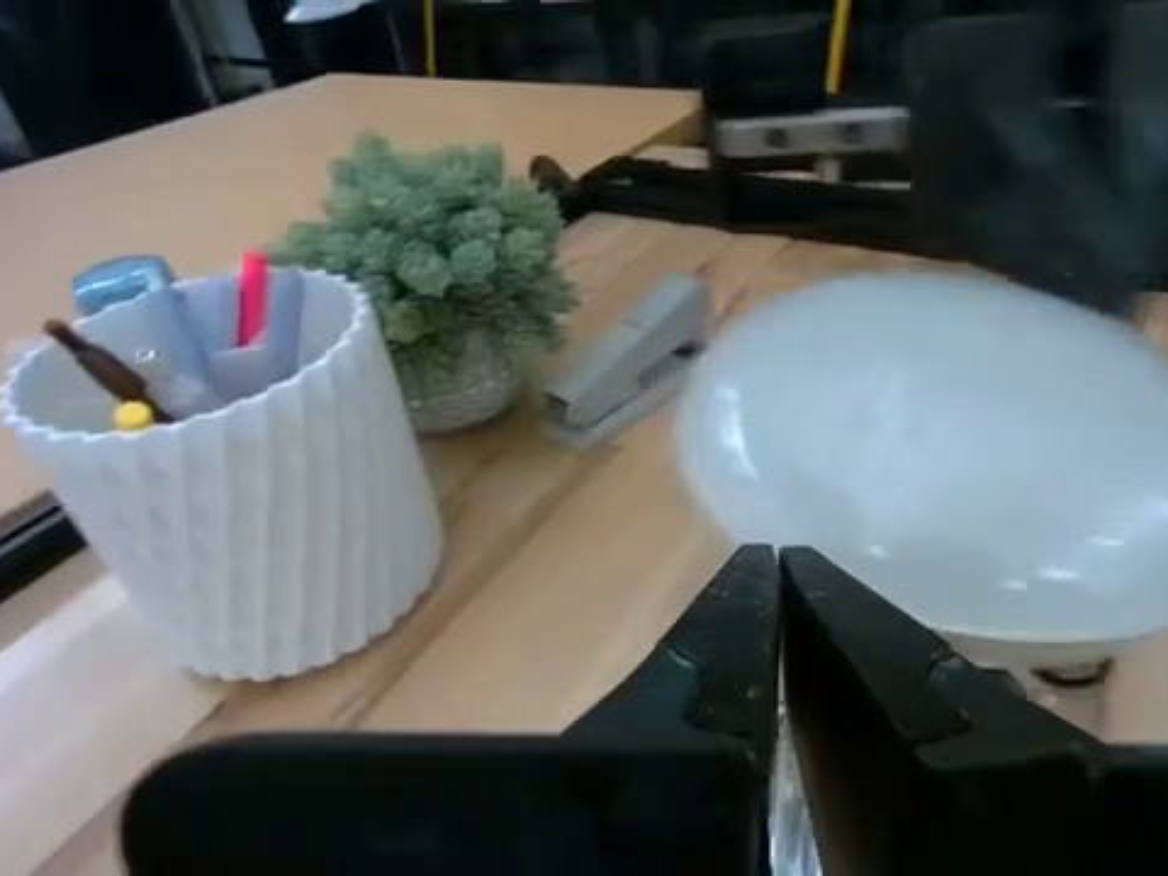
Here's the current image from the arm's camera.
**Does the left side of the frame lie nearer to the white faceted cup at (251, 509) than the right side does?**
yes

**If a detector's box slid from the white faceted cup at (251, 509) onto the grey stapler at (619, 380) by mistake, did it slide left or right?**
right

